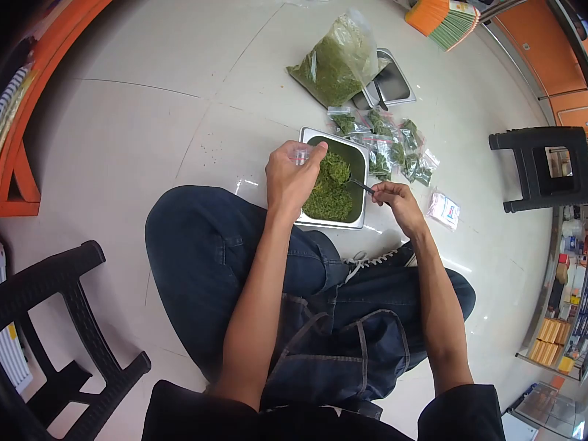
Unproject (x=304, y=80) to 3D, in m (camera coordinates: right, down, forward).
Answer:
(0.019, -0.327, 0.452)

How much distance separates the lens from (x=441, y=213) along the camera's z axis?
1.818 ft

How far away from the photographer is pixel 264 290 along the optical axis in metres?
0.277

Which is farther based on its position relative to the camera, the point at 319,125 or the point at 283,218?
the point at 319,125

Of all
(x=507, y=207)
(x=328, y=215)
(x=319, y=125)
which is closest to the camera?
(x=328, y=215)

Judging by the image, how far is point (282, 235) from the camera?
280 millimetres

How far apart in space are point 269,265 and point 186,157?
12.72 inches

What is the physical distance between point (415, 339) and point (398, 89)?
587 mm

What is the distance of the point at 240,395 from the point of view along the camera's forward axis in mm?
209

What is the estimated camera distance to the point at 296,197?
0.280m

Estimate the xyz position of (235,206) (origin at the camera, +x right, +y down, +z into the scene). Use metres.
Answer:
(-0.078, -0.019, 0.294)

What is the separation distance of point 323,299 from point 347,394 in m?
0.196

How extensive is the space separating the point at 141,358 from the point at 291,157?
1.918ft

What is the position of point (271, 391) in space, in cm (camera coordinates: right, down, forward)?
(-4.3, 28.8, 30.1)

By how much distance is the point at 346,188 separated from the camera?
0.472 metres

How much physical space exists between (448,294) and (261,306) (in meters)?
0.301

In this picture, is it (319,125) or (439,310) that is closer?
(439,310)

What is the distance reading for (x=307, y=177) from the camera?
284 mm

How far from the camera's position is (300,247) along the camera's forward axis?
1.191 feet

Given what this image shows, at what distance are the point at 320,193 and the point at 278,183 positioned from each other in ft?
0.587

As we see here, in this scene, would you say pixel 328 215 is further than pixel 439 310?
Yes

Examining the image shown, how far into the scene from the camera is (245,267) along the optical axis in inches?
11.39

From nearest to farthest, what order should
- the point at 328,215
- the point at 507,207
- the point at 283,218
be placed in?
the point at 283,218, the point at 328,215, the point at 507,207
